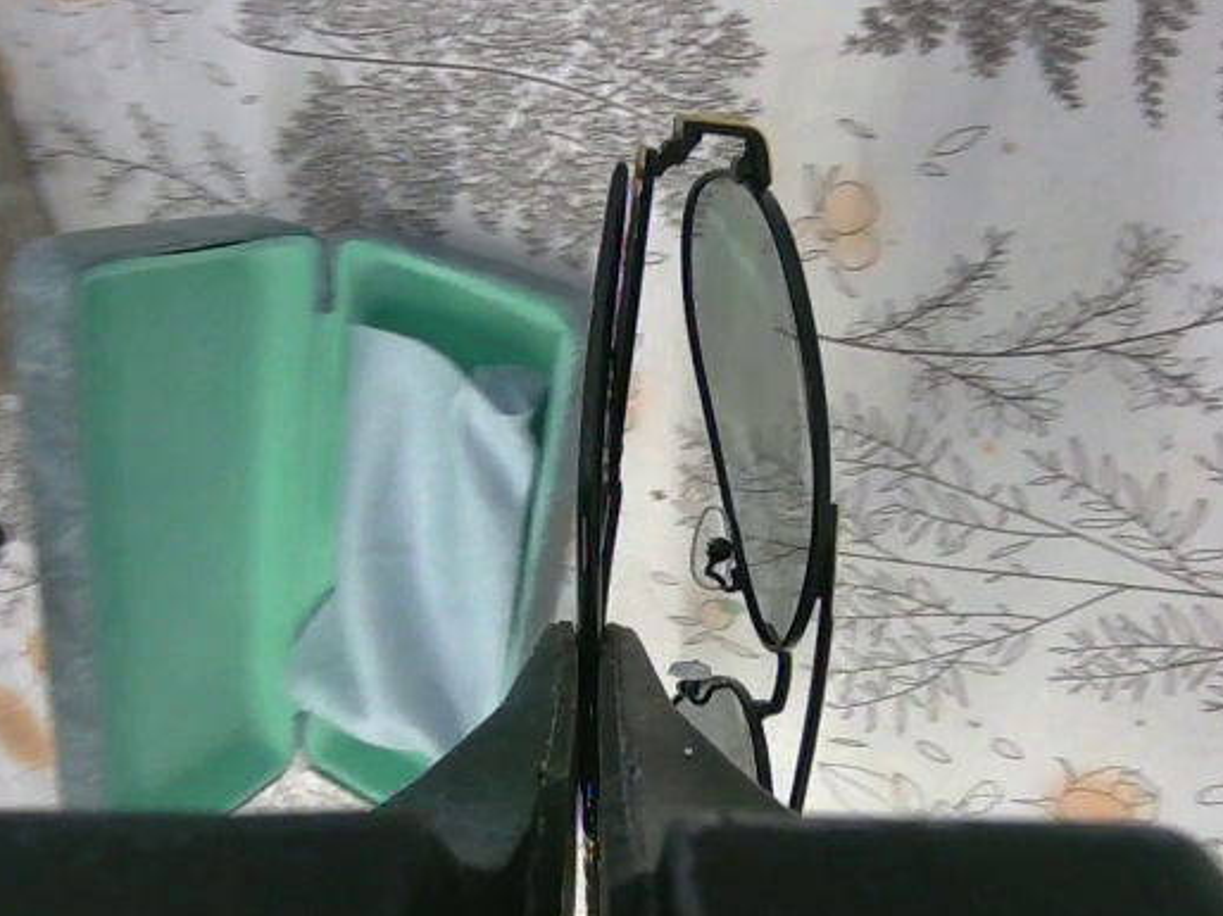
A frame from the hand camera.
> the light-blue cloth at pixel (400, 660) how wide
0.045 m
> How far is the light-blue cloth at pixel (400, 660) from me, looking through this camera?
0.233 m
